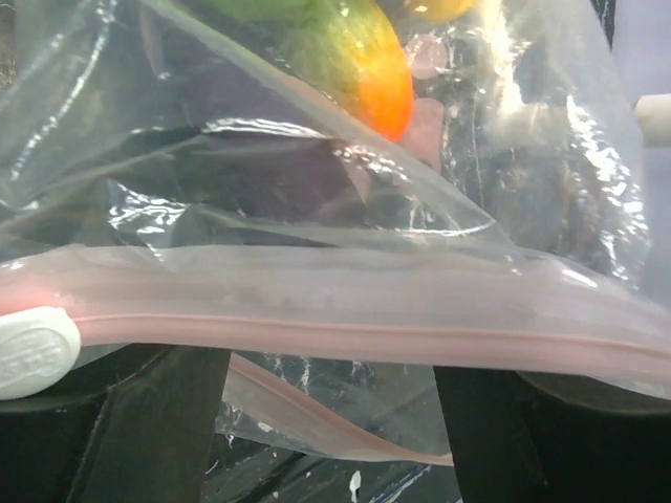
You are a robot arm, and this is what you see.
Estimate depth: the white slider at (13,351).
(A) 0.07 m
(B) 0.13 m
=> A
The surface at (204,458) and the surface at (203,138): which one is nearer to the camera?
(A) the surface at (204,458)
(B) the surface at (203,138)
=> A
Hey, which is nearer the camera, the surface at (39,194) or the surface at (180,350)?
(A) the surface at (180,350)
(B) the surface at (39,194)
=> A
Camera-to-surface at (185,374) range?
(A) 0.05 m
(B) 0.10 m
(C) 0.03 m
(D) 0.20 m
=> B
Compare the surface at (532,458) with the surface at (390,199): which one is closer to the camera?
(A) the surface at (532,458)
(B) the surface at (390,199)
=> A
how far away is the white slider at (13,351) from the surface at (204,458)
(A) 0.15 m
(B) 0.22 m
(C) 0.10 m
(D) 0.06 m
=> D
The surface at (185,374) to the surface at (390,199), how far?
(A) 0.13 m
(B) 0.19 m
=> A
